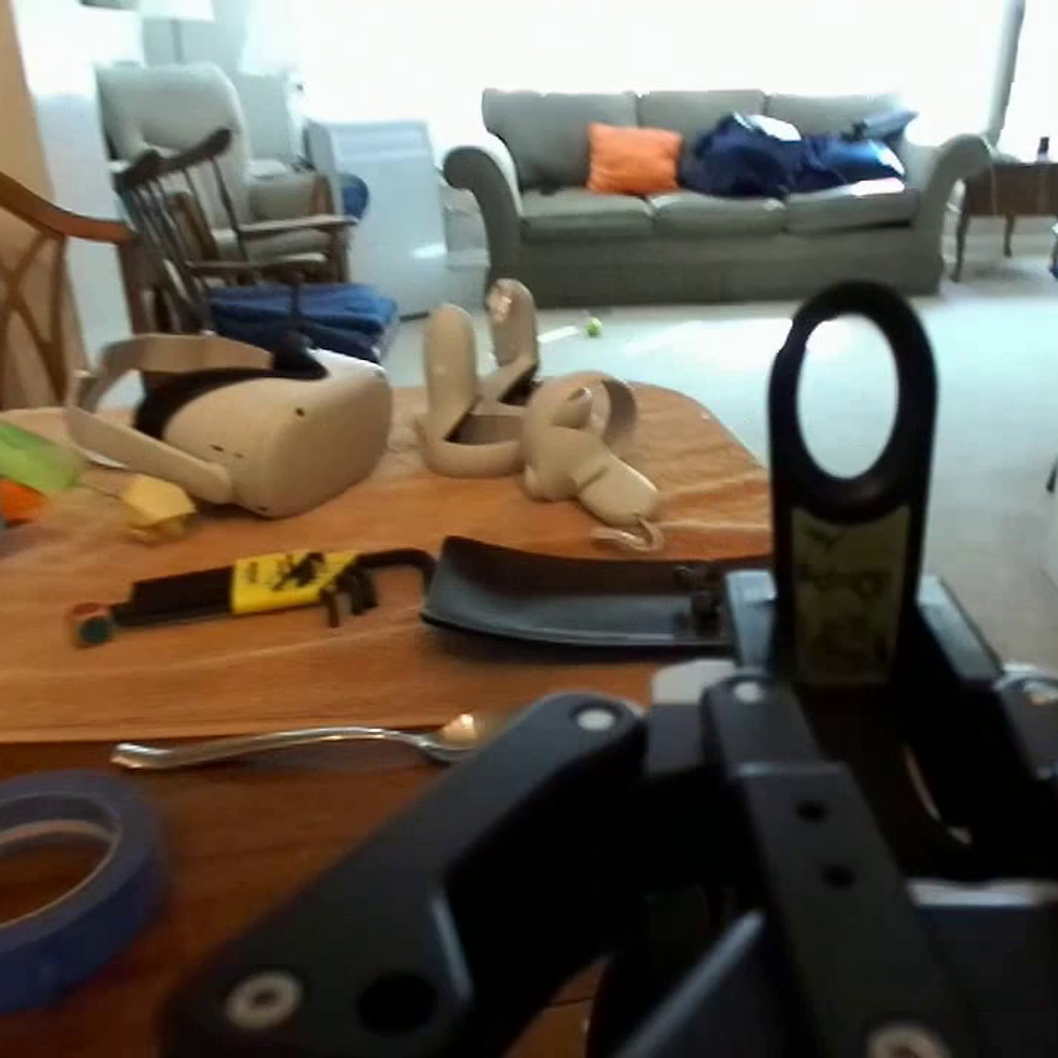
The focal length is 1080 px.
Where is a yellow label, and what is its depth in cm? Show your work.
Position in the image: (282, 578)
Endpoints: (231, 587), (343, 573)
Size in the image = √((343 − 231)² + (587 − 573)²) = 113 px
Actual size ≈ 6.3 cm
Depth = focal length × actual size / size in the image = 1080 × 6.3 / 113 = 60.2 cm
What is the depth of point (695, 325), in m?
4.372
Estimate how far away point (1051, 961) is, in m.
0.088
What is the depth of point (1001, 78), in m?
4.874
